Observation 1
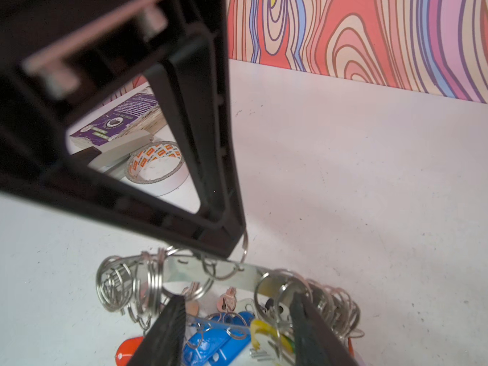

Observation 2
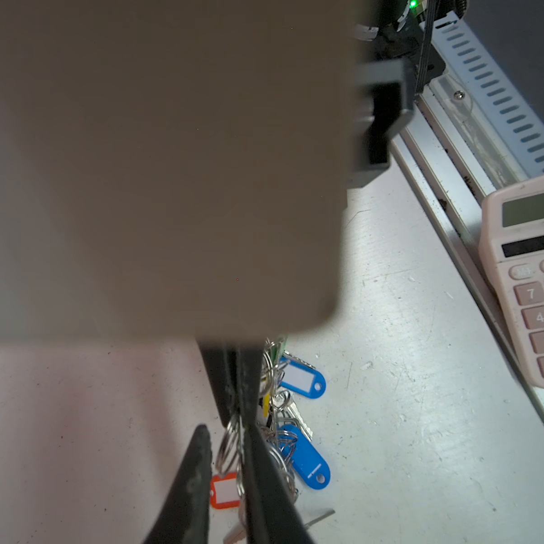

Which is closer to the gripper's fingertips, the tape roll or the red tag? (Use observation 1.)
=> the red tag
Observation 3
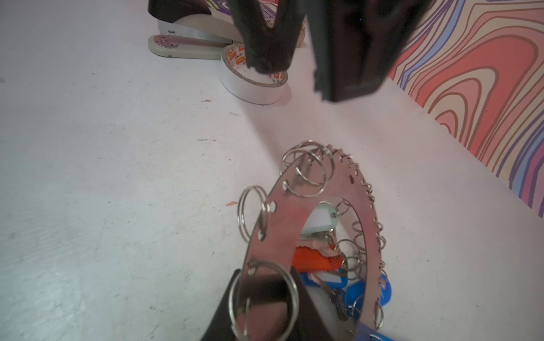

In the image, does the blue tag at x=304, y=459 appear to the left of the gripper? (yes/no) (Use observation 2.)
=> no
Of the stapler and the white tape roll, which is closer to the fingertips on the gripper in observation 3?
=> the white tape roll
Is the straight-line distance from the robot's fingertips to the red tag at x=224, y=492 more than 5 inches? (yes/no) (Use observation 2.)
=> yes
